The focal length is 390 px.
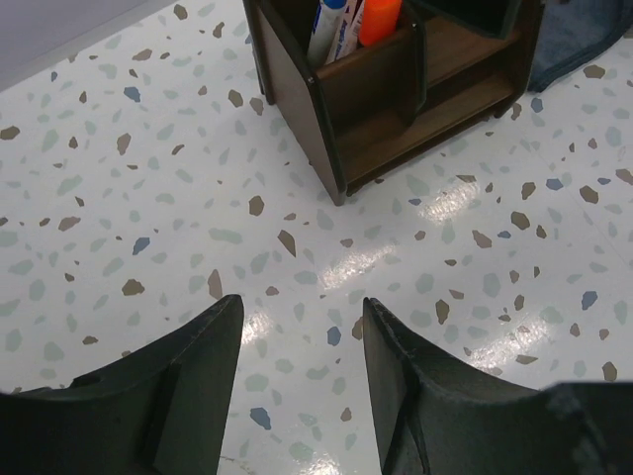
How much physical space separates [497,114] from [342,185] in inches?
6.97

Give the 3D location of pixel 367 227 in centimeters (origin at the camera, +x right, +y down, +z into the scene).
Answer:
(4.0, -1.2, 35.0)

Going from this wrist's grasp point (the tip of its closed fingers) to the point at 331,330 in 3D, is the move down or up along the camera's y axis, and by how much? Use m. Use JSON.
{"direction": "down", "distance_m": 0.052}

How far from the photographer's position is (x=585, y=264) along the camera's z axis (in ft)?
1.12

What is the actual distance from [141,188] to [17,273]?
0.436ft

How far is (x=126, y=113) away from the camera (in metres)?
0.38

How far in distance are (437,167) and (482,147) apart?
0.05 metres

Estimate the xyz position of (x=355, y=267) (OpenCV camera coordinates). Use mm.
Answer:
(29, 24, 342)

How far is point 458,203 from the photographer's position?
1.160 ft

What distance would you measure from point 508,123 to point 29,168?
46.3 cm

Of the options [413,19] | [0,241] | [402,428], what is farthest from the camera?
[0,241]

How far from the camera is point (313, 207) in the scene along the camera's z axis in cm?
35.4

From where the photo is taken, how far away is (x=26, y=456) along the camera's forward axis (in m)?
0.04

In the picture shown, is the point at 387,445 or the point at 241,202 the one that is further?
the point at 241,202

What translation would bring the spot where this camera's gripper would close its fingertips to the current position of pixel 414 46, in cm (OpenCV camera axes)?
(6.8, -15.2, 10.2)

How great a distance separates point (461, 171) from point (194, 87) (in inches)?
10.73

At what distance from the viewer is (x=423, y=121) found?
1.052ft

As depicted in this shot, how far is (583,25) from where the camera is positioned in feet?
1.24

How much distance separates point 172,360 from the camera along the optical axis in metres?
0.08

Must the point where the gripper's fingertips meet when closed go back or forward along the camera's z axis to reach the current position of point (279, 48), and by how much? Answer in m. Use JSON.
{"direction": "forward", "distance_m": 0.100}

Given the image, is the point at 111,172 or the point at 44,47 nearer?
the point at 111,172

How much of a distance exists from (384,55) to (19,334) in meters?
0.38

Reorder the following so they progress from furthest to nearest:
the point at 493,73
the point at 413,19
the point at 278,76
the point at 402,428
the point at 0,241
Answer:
the point at 0,241 → the point at 493,73 → the point at 278,76 → the point at 413,19 → the point at 402,428

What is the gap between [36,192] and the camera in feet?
1.18

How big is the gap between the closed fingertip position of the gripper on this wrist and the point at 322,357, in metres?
0.19

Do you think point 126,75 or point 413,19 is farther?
point 126,75

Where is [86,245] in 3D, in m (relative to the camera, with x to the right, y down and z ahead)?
(-0.215, 0.005, 0.348)
